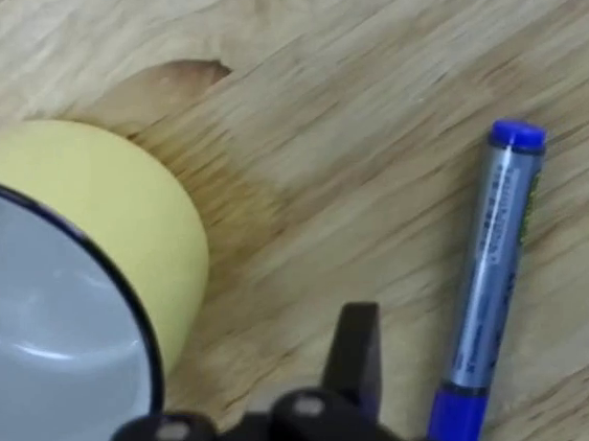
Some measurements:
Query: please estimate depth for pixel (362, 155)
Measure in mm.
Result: I'd estimate 249 millimeters.
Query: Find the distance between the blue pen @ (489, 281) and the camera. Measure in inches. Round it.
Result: The camera is 9 inches from the blue pen @ (489, 281).
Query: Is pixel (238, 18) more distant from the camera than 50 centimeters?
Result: No.
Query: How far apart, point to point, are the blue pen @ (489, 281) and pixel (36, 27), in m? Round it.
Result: ~0.16 meters
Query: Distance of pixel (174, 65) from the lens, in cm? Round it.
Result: About 25 centimeters from the camera.
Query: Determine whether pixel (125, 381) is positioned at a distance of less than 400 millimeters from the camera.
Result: Yes.
